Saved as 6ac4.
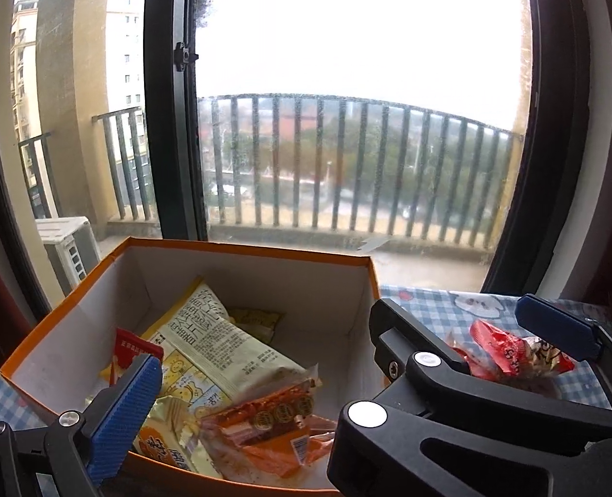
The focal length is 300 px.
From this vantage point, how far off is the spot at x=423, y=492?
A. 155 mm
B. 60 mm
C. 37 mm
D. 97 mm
C. 37 mm
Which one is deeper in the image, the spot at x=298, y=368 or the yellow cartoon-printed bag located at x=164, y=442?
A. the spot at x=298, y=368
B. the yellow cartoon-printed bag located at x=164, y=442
A. the spot at x=298, y=368
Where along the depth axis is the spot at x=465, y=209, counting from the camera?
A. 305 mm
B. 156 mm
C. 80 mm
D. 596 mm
D. 596 mm
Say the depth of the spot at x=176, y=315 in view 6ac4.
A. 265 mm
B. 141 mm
A. 265 mm
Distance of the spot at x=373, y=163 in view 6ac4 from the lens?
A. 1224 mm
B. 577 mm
B. 577 mm
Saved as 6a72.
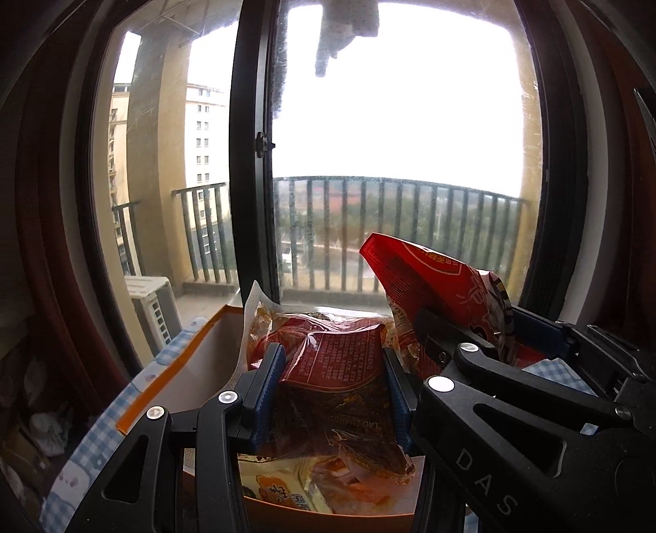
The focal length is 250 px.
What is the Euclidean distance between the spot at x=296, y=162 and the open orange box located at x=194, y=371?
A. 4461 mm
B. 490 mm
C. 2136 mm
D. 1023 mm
B. 490 mm
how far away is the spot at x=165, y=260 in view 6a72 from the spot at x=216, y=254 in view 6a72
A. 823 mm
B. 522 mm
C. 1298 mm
B. 522 mm
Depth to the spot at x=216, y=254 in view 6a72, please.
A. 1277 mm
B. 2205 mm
B. 2205 mm
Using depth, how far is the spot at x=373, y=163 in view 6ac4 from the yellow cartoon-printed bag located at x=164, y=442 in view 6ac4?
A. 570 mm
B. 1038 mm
A. 570 mm
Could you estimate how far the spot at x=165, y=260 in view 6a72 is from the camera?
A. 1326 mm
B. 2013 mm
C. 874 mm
B. 2013 mm
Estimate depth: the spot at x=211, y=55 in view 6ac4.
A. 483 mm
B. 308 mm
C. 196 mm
A. 483 mm
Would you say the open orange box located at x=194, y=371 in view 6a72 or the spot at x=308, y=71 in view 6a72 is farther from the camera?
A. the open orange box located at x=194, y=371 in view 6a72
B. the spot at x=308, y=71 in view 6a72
B. the spot at x=308, y=71 in view 6a72
